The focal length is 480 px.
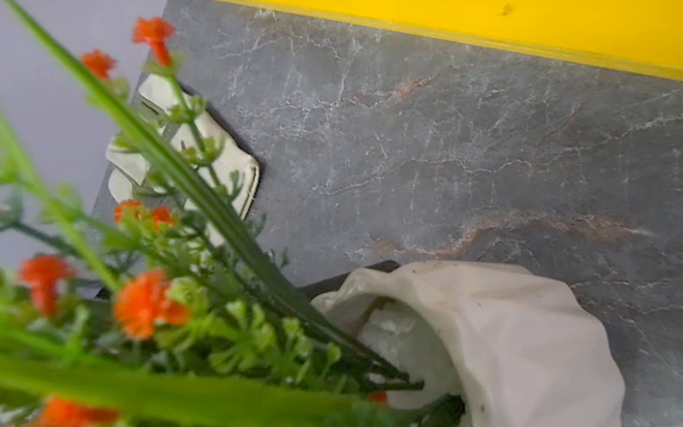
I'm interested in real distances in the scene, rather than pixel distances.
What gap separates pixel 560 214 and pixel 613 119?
50 millimetres

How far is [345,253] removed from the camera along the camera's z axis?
1.051ft

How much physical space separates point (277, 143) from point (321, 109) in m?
0.05

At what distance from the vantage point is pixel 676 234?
6.96 inches

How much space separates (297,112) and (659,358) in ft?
0.99

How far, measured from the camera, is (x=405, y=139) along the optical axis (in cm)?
30.5

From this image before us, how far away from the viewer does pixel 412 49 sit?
1.045 ft

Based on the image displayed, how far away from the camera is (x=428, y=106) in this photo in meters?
0.30

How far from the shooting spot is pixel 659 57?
0.621 feet

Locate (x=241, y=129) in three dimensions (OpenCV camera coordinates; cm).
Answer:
(-7.7, -6.5, 44.2)

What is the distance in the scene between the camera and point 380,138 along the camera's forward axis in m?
0.32

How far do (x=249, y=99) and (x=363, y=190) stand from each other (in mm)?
170

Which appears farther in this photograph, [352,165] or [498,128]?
[352,165]

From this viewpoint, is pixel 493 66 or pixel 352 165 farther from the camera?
pixel 352 165

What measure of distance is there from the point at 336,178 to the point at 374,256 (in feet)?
0.21

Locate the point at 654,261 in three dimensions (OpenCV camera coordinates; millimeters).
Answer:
(135, 19, 181)

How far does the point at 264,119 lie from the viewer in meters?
0.42

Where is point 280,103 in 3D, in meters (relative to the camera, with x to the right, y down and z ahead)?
(-0.042, -0.081, 0.411)

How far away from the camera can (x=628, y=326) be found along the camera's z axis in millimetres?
183

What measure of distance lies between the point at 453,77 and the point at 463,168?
5.7 centimetres
